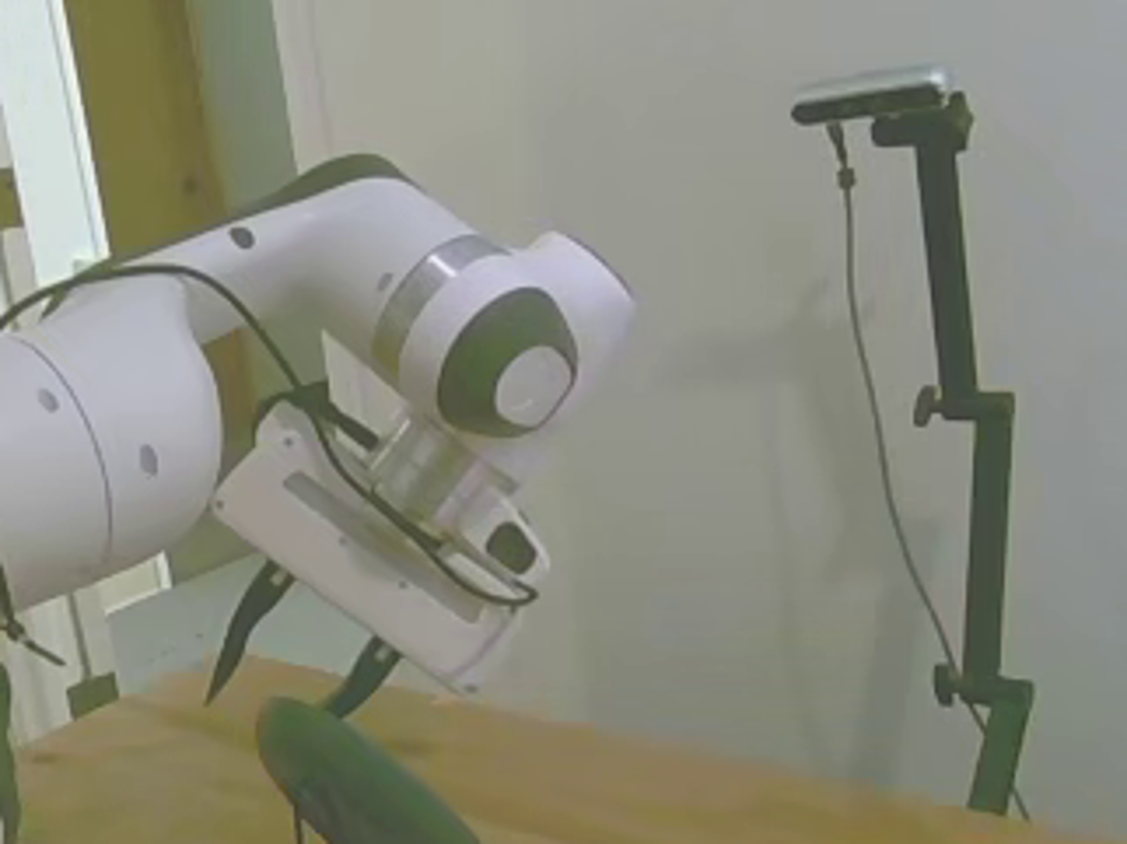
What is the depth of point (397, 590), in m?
0.821
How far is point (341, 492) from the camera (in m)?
0.813
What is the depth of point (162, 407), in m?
0.547
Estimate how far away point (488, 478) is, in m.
0.791
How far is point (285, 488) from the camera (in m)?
0.813
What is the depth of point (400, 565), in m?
0.822
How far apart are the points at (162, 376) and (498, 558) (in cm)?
30.2
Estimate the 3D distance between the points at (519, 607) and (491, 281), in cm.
21.2
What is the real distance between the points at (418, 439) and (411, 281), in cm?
11.5
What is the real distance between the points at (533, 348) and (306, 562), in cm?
20.8
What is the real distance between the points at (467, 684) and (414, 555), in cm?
8.5
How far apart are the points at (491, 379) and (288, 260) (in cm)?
12.8
